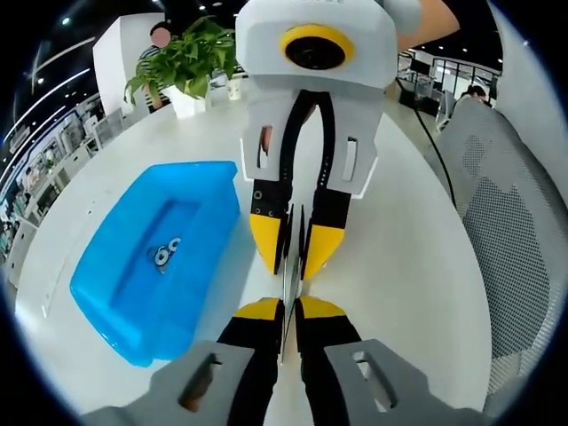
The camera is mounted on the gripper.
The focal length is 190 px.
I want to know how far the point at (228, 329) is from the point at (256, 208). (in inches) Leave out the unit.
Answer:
2.9
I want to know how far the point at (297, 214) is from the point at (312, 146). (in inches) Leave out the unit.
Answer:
5.7
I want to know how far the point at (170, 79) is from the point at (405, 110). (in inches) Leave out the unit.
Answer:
197.6
